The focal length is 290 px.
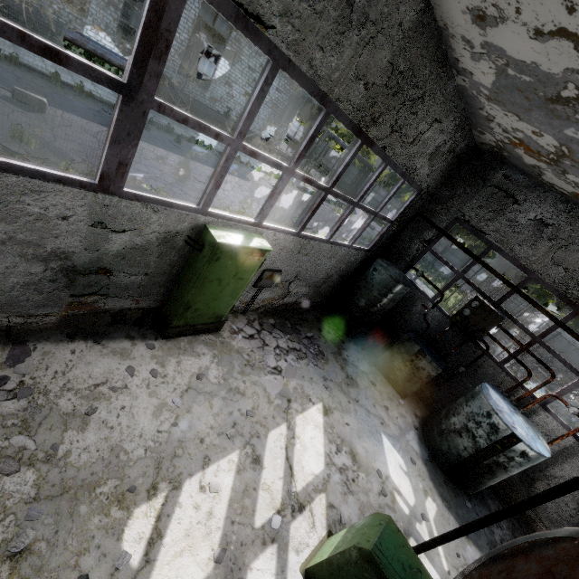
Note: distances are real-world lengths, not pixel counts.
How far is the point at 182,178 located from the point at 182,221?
9340mm

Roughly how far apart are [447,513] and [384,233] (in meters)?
7.59

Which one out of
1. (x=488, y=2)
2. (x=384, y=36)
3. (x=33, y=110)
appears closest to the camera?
(x=488, y=2)

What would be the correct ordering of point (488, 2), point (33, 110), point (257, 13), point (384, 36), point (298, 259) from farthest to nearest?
point (33, 110)
point (298, 259)
point (384, 36)
point (488, 2)
point (257, 13)

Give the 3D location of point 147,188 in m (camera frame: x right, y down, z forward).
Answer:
(-4.70, -3.33, 9.55)

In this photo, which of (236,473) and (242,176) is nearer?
(236,473)

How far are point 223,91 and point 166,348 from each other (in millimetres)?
28081

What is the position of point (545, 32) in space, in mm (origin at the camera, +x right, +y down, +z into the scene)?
(2990, -3001, 3375)

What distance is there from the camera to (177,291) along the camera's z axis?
5.44 meters

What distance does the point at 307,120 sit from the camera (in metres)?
59.2

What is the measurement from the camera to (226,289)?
5824mm

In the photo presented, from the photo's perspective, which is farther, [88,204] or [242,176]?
[242,176]

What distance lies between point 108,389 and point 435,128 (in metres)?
8.52

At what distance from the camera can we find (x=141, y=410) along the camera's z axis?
4559 mm

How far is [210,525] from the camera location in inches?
156

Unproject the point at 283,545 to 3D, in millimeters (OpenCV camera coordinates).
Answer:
(-87, 3790, 4293)

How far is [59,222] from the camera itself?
357 centimetres

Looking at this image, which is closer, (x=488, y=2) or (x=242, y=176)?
(x=488, y=2)

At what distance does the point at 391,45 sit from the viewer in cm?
445

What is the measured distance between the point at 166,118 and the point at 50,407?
19.6 meters

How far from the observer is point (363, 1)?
3.73 meters

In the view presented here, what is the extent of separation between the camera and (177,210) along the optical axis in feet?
14.5

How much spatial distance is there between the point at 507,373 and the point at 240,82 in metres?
29.8
